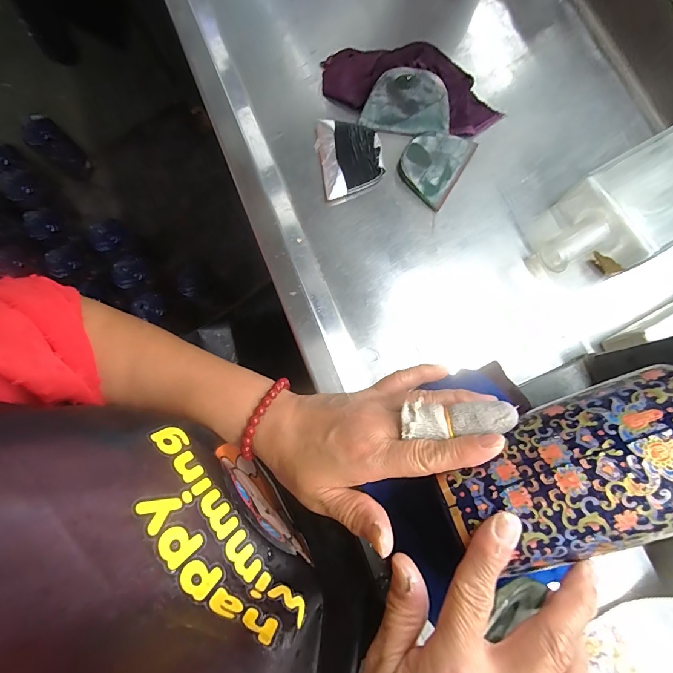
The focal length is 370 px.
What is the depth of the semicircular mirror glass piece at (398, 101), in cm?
36.6
